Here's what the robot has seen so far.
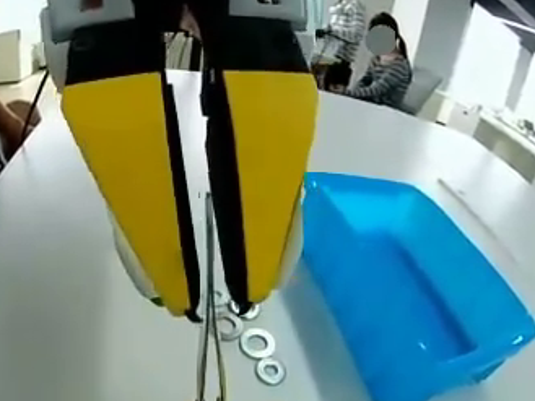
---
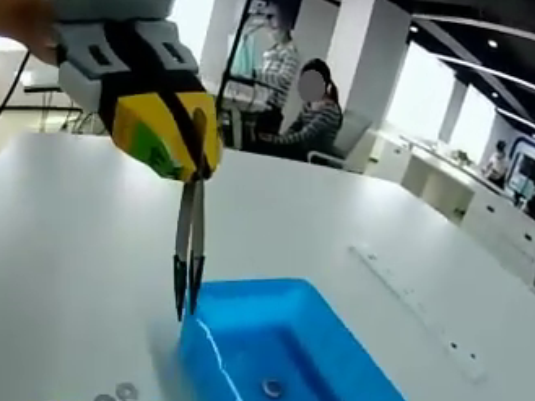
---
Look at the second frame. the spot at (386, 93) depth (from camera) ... 429.8 centimeters.
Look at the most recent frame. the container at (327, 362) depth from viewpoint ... 26.1 centimeters.
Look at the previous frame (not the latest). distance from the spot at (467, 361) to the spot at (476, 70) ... 528.1 centimeters.
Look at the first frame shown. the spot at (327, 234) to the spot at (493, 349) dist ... 12.2 centimeters.
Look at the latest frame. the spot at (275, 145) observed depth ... 232.3 centimeters.
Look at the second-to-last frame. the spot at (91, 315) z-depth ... 15.8 centimeters.
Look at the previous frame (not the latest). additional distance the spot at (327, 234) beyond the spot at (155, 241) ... 15.6 centimeters.
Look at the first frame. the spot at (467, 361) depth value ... 12.6 centimeters.
